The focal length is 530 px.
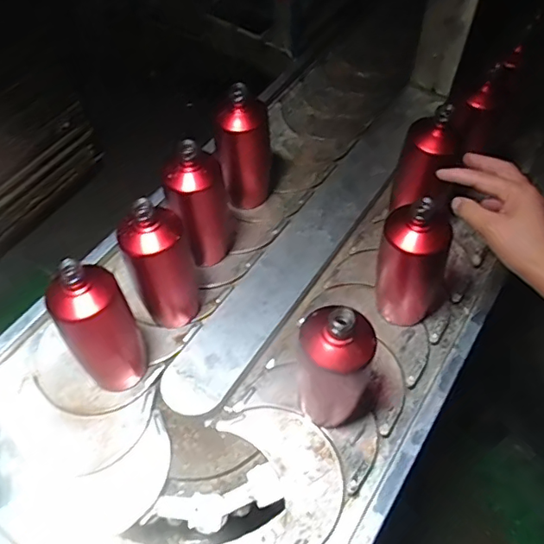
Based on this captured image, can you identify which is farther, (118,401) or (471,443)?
(471,443)

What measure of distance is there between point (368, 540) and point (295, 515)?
0.083 m

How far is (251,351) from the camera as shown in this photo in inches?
27.71

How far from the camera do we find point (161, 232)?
626 mm

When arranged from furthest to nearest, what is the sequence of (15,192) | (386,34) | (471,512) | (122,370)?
1. (15,192)
2. (471,512)
3. (386,34)
4. (122,370)

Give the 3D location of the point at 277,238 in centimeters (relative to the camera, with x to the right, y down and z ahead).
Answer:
(0.9, -5.1, 81.5)

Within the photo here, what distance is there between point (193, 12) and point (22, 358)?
90.7cm

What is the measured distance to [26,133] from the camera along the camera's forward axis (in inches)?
59.72

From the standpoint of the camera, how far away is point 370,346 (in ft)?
1.736

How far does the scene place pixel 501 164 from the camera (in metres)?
0.530

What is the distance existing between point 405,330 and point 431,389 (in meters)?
0.091

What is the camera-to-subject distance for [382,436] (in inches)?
25.38

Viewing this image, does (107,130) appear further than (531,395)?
Yes

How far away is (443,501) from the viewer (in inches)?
48.39

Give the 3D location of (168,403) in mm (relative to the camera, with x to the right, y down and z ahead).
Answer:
(-129, 164, 658)

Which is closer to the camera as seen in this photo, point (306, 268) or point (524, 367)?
point (306, 268)

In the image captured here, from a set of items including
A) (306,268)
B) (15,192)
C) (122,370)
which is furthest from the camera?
(15,192)

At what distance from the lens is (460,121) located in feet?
2.523

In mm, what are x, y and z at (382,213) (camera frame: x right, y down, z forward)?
(180, -95, 855)

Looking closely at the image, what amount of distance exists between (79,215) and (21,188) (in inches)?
7.89

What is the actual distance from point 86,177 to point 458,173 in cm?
141.0

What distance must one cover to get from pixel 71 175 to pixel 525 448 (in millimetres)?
1472

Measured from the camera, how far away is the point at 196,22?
1.245m
